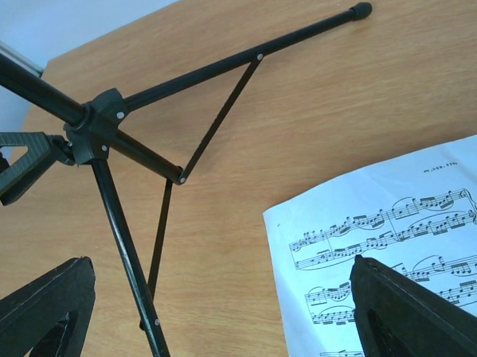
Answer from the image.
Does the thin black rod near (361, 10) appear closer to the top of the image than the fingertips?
Yes.
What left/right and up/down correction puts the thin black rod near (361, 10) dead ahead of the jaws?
Move 15.9 cm to the right and 7.6 cm up.
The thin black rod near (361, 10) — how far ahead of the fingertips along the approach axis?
Roughly 32.8 cm ahead of the tips.
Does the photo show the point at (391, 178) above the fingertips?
Yes.
